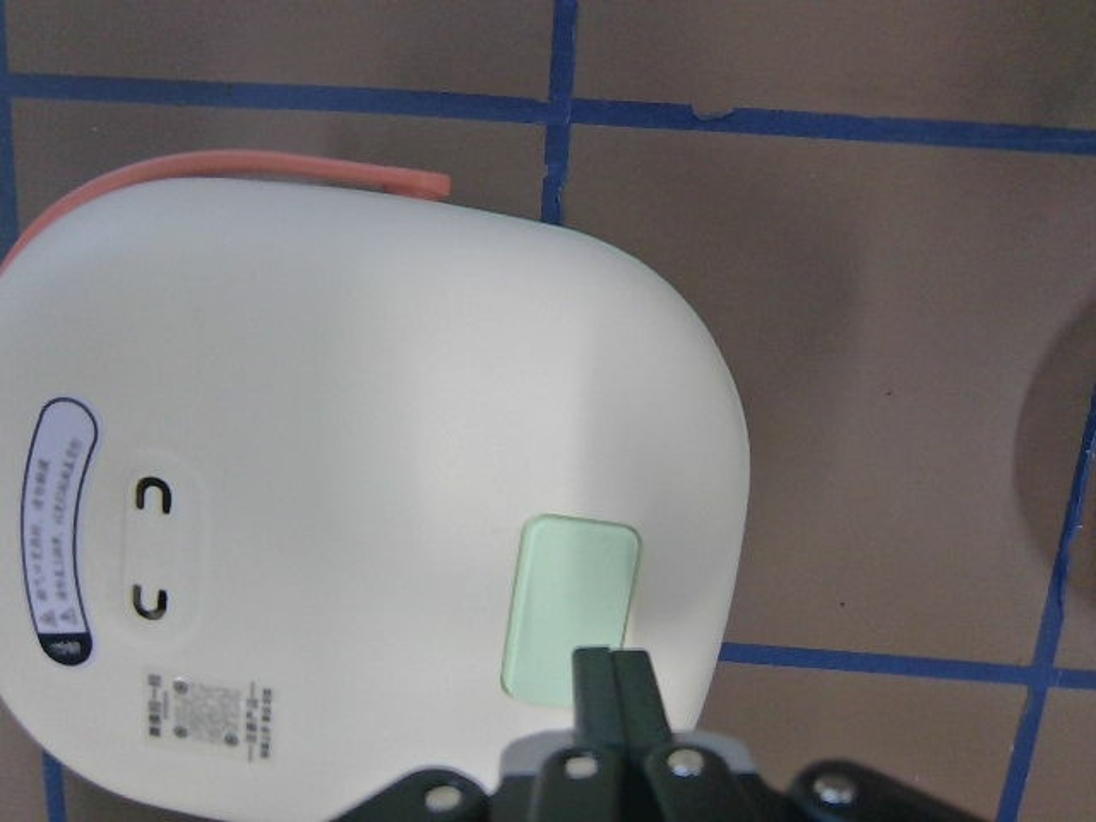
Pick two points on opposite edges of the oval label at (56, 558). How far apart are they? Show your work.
Real size ~ 6.1 cm
Edge pixels: (54, 659), (60, 399)
Size in pixels = sqrt((60 - 54)**2 + (659 - 399)**2) = 260 px
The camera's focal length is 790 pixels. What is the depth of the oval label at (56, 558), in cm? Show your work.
Distance = focal length * real size / size in pixels = 790 * 6.1 / 260 = 18.5 cm
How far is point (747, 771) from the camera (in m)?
0.119
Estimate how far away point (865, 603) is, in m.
0.365
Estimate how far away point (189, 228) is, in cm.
16.7
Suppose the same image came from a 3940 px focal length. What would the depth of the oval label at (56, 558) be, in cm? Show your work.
Distance = focal length * real size / size in pixels = 3940 * 6.1 / 260 = 92.4 cm
